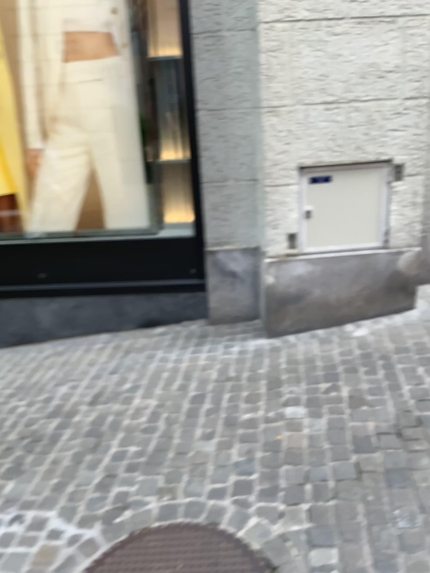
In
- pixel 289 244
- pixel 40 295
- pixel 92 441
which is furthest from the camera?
pixel 40 295

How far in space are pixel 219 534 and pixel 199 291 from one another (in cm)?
199

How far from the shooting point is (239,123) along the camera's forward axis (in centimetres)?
305

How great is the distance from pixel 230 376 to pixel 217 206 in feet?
3.75

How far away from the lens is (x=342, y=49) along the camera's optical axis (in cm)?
268

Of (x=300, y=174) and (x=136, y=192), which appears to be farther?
(x=136, y=192)

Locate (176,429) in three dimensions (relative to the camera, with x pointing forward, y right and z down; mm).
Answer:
(2408, -185, 747)

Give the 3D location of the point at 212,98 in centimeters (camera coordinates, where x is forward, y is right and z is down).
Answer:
(299, -1, -113)

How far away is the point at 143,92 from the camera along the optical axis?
3361 millimetres

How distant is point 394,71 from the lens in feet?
8.95

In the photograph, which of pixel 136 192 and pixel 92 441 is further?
pixel 136 192

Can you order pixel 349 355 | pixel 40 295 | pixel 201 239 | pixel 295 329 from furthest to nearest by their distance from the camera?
pixel 40 295 → pixel 201 239 → pixel 295 329 → pixel 349 355

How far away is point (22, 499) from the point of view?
212cm

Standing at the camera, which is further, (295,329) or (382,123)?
(295,329)

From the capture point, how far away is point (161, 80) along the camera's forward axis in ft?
11.3

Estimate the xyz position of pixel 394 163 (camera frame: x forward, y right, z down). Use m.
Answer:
(2.88, 1.08, -0.70)

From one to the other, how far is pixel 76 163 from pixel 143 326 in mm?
1292

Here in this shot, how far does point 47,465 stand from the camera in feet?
7.56

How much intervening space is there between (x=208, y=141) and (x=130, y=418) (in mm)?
1751

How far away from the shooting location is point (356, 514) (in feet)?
5.72

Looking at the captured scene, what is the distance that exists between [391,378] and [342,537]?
3.31 ft

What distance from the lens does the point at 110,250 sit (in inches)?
140

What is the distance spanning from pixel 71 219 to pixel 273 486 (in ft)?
8.05
